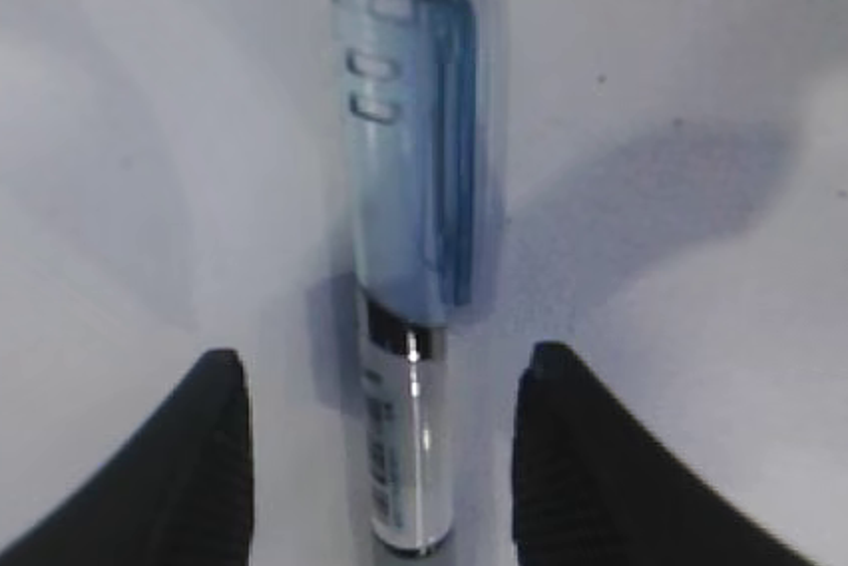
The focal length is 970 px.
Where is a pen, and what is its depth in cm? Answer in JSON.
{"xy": [405, 26], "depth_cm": 10.4}
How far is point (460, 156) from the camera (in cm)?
11.4
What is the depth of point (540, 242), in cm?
12.5
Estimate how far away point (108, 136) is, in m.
0.120
